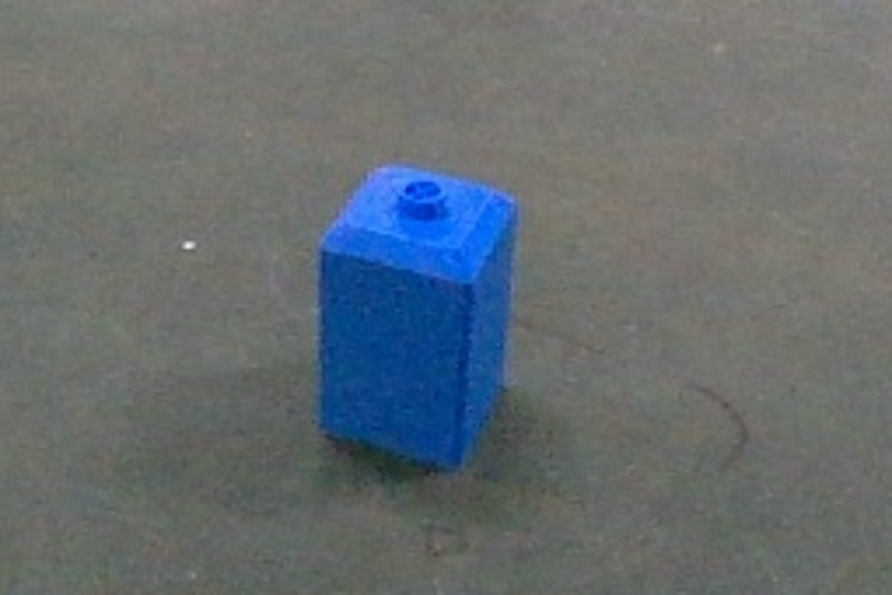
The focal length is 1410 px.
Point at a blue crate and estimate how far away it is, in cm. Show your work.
Pixel: (414, 271)
Edges: (402, 453), (423, 174)
Size in the image = sqrt((423 - 402)^2 + (453 - 174)^2) = 280 px
Actual size ≈ 8.0 cm
Depth = focal length * actual size / size in the image = 1410 * 8.0 / 280 = 40.3 cm
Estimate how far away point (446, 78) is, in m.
0.617
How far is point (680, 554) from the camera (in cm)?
37.6
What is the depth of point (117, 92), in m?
0.594
